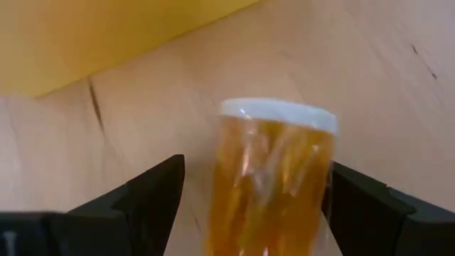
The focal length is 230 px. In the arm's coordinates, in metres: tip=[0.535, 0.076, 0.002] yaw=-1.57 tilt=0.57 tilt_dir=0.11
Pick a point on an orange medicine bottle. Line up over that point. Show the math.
Orange medicine bottle: pixel (274, 163)
Where the gripper would land: (249, 167)
Offset right in the picture ≈ 0.008 m
Offset up in the picture ≈ 0.000 m
Picture right, in the arm's axes = (cos(yaw), sin(yaw)) = (cos(-1.57), sin(-1.57)) = (0.001, -1.000)
Picture up, in the arm's axes = (-sin(yaw), cos(yaw)) = (1.000, 0.001)
Move = offset right × picture right + offset up × picture up = 0.008 × (0.001, -1.000) + 0.000 × (1.000, 0.001) = (0.000, -0.008) m
Goal = tip + move = (0.535, 0.076) + (0.000, -0.008) = (0.535, 0.068) m
Distance to move = √(0.000² + (-0.008)²) = 0.008 m
Lined up to begin with (within 0.02 m)? 0.008 < 0.02, so yes
